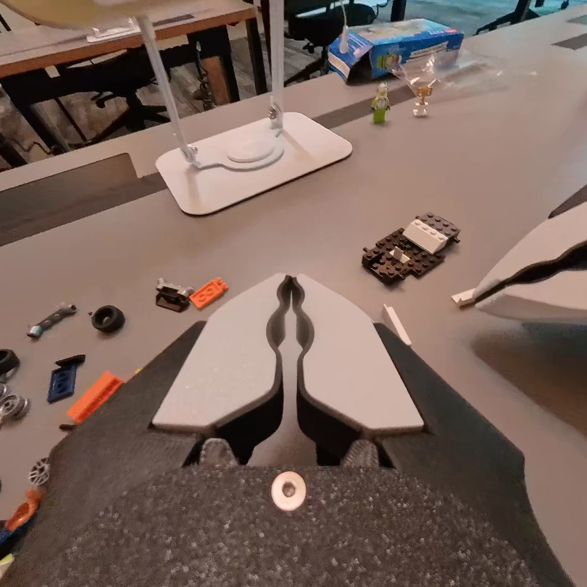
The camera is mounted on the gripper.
The segment joining the minifigure located at (380, 104) and the black lego chassis located at (390, 264) has a length of 0.276 m.
The camera is separated from the orange plate located at (209, 292) by 0.234 m.
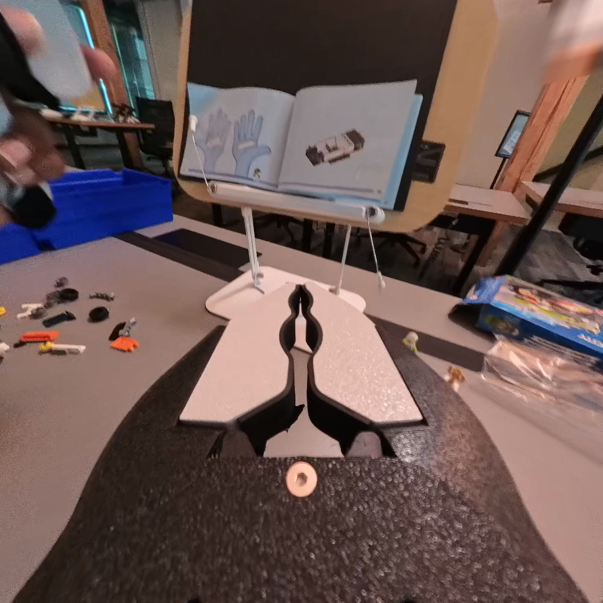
The segment joining the grey table located at (98, 408) and the book stand located at (287, 293) has a length of 0.255 m.
The camera is separated from the grey table located at (98, 408) by 0.246 m.
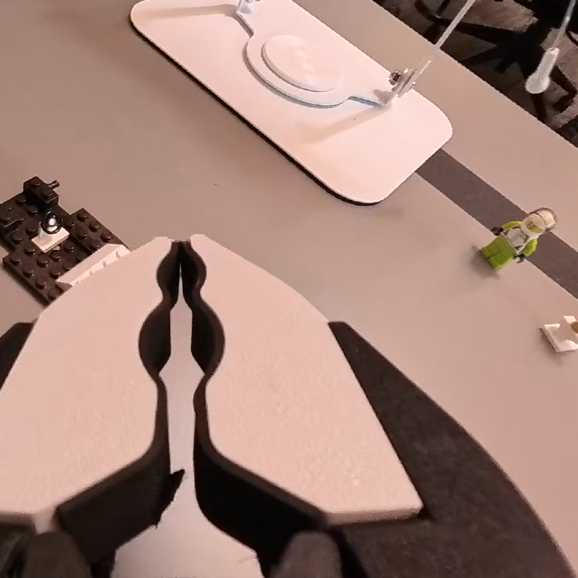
The segment joining the minifigure located at (516, 240) and the partly built black Lego chassis located at (51, 240) has a length of 0.267 m.
The camera is separated from the minifigure located at (516, 240) by 0.333 m.
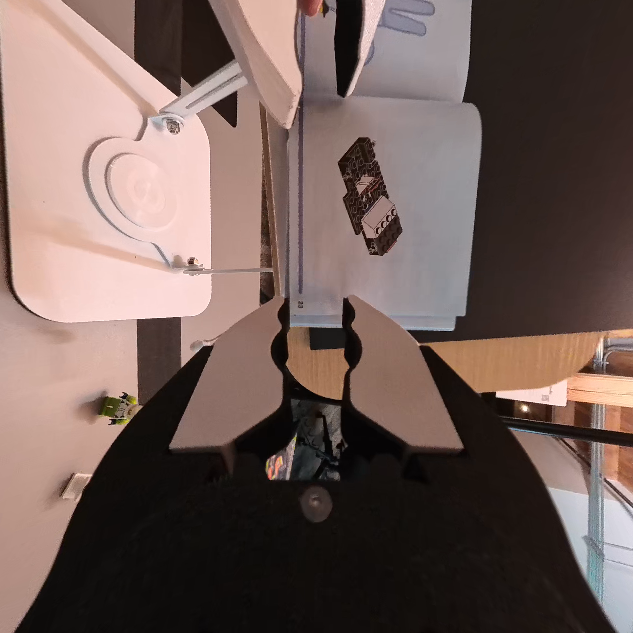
The segment joining the surface at (121, 168) and the surface at (520, 146) has a length of 0.293 m.
The camera is separated from the booklet located at (411, 171) by 0.147 m.
